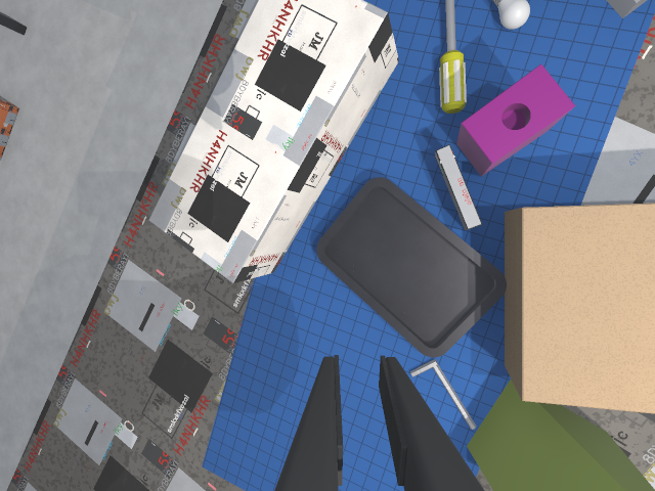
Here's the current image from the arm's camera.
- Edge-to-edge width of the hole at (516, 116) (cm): 1.8 cm
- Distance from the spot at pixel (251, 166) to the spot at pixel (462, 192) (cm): 16.9 cm
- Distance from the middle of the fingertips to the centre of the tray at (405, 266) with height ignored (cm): 1.0 cm
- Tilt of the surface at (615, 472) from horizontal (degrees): 90°
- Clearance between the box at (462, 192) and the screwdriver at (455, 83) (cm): 3.3 cm
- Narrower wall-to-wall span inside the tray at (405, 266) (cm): 8.2 cm
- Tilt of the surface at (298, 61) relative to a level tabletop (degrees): 0°
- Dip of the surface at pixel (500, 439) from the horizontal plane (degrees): 65°
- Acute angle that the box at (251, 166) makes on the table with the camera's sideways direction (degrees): 58°
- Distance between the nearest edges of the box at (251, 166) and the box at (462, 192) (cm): 7.6 cm
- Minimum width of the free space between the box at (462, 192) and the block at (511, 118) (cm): 1.0 cm
